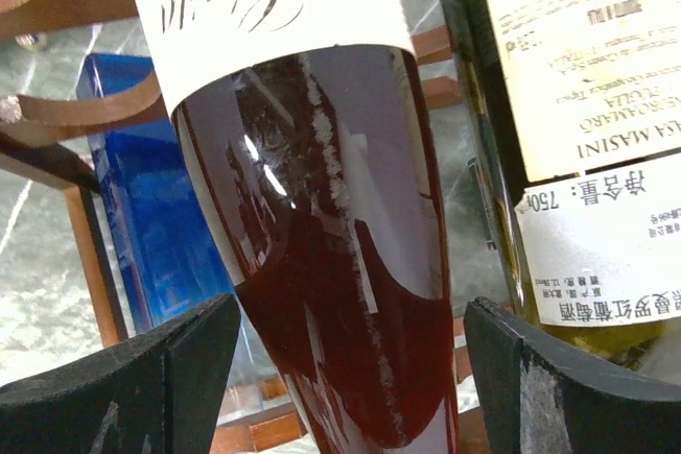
Question for the scene: gripper goes 20 cm ahead in its facing direction — is the wine rack at (7, 129) still beyond it? Answer: no
does the gripper's pointing line pass within 4 cm of the bottle at (586, 78) Answer: no
Where does the wine rack at (7, 129) sit laterally compared with the fingertips (cm)? Tell me briefly. Answer: Best guess: 18.9 cm left.
